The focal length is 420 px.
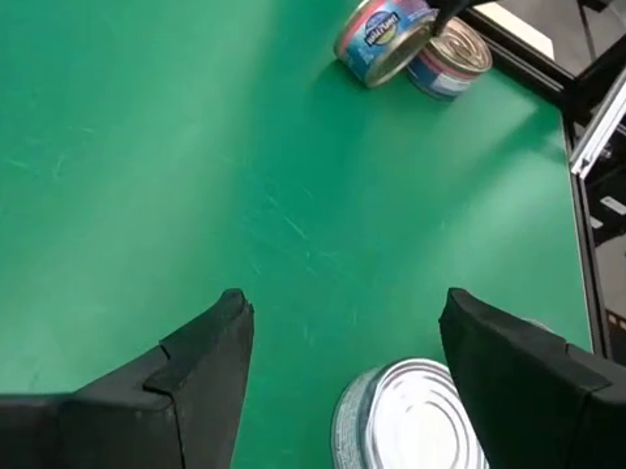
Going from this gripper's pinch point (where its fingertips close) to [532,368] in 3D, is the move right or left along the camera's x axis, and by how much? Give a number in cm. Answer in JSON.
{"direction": "right", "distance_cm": 2.7}

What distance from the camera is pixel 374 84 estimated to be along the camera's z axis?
0.395 meters

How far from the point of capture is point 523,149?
1.526 feet

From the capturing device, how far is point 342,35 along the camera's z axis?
0.369 m

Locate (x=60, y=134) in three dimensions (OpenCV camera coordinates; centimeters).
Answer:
(-15.2, -6.0, 25.1)

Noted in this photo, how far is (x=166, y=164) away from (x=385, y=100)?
0.225 metres

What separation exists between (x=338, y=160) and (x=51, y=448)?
1.032 feet

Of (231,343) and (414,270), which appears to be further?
(414,270)

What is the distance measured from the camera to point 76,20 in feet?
0.973

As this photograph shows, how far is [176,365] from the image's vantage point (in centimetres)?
6.5

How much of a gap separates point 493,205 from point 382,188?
12.3 centimetres

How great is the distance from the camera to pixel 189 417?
6.3cm

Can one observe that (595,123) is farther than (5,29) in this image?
Yes

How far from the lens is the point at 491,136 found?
17.75 inches

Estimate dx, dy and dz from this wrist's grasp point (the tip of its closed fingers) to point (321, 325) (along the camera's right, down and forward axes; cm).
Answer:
(-0.3, 3.6, 15.4)

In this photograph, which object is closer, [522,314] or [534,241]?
[522,314]

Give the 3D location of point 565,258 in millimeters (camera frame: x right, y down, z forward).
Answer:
(239, 23, 401)

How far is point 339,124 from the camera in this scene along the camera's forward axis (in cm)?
35.9

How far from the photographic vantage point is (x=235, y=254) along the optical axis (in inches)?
10.30

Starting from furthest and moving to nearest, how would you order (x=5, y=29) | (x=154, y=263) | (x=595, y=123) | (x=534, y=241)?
(x=595, y=123) → (x=534, y=241) → (x=5, y=29) → (x=154, y=263)

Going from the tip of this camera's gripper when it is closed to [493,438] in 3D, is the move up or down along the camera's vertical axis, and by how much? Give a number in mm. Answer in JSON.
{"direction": "down", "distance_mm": 19}

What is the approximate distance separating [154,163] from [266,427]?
17.3cm

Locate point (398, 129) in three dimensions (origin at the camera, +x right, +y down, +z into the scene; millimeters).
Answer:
(78, -96, 389)

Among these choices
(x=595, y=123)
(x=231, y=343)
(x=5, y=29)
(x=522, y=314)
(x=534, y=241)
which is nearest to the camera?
(x=231, y=343)

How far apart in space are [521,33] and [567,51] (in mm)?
2774

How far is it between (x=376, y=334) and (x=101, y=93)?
241mm

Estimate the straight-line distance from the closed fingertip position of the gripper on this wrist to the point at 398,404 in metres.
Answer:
0.137
